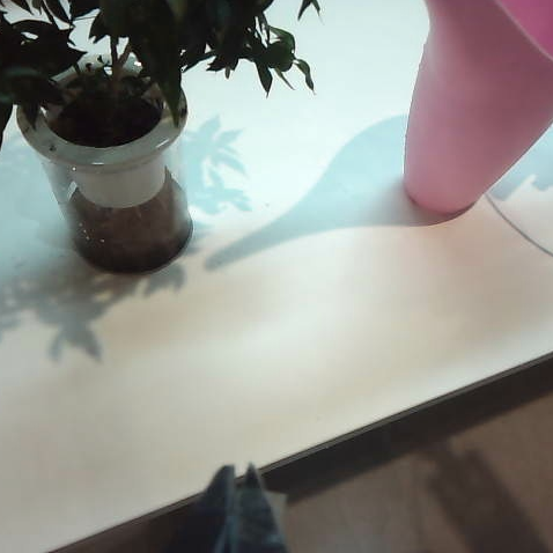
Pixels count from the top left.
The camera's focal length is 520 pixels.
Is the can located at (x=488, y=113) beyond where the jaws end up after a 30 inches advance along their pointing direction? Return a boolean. false
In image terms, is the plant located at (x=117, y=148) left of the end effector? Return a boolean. true
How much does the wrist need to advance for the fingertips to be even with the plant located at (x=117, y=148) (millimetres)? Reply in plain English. Measured along the approach axis, the fingertips are short of the plant located at (x=117, y=148) by 272 millimetres.
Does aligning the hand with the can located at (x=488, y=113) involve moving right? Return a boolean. true
